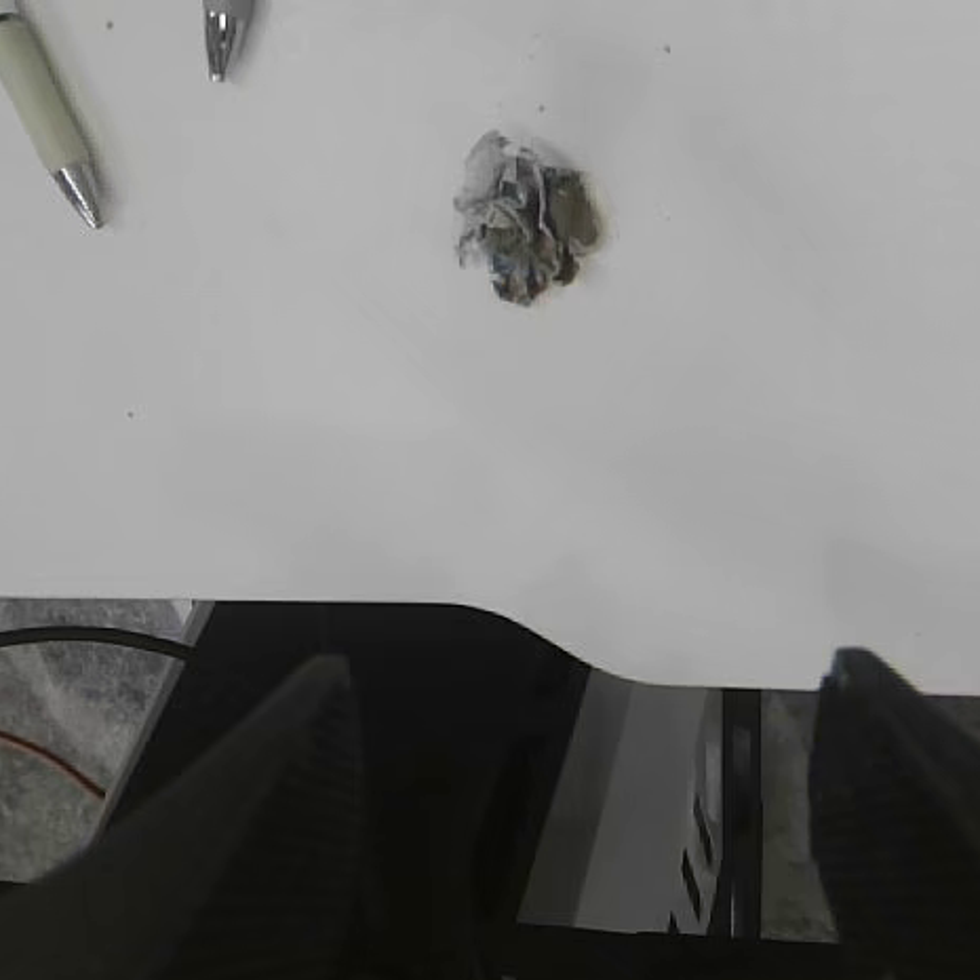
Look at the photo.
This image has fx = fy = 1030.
To grasp the wad, the gripper must open about 3.7 centimetres.
The distance from the camera to the wad is 24.5 centimetres.
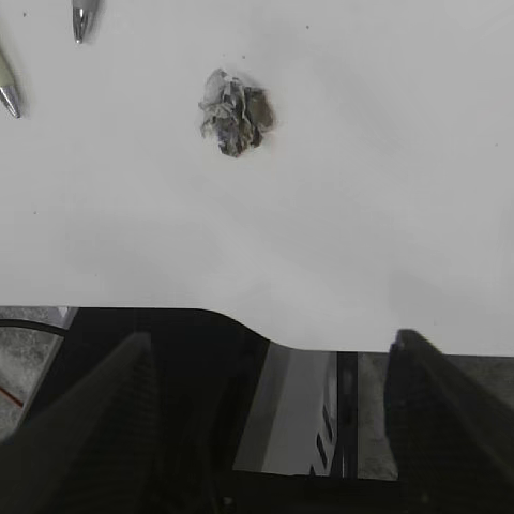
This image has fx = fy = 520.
To grasp the paper ball, the gripper must open about 3.7 centimetres.
The distance from the camera to the paper ball is 24.5 centimetres.
